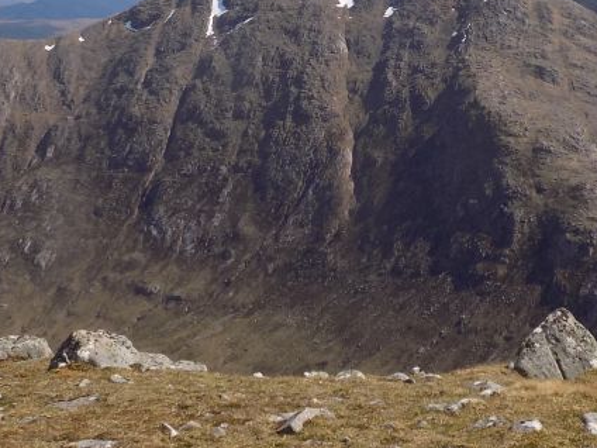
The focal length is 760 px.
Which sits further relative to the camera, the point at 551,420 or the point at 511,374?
the point at 511,374

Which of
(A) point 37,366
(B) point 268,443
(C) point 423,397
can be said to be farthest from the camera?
(A) point 37,366

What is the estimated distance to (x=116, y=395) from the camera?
1403 inches

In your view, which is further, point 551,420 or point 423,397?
point 423,397

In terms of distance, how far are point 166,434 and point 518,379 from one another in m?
16.4

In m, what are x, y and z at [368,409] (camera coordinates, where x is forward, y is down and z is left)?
(31.20, 7.62, -2.96)

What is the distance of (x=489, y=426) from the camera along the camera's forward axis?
26925 millimetres

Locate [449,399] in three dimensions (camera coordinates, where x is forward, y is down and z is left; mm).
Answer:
(31996, 7506, -6547)

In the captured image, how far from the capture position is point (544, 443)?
2411cm

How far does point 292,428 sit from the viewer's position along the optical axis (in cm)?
2818

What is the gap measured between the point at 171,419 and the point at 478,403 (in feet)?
40.3

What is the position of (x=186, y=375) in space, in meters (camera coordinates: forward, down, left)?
(41.42, 8.01, 5.73)

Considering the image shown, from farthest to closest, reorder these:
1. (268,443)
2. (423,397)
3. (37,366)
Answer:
(37,366), (423,397), (268,443)

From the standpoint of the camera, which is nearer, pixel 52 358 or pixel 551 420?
pixel 551 420

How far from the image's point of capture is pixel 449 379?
36.6m

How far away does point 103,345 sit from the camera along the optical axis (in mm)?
44501

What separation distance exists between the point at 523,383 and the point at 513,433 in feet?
28.1

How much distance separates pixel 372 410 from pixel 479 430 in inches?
218

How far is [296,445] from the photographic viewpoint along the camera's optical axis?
1039 inches

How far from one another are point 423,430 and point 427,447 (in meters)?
2.49

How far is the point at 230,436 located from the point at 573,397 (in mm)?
14029

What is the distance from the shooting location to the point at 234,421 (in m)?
30.5

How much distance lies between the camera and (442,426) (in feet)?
91.0
